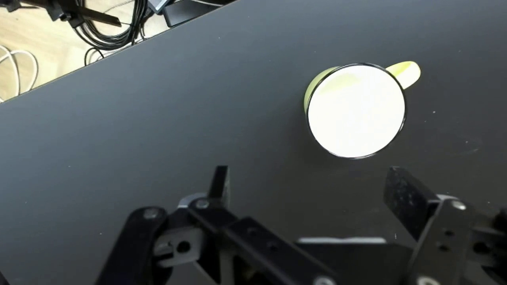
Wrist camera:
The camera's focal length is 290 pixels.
1. how wide would u say the yellow enamel mug is
Give it in millimeters.
98
2. Guess how far the yellow enamel mug is from the lens. Give it in millimeters.
287
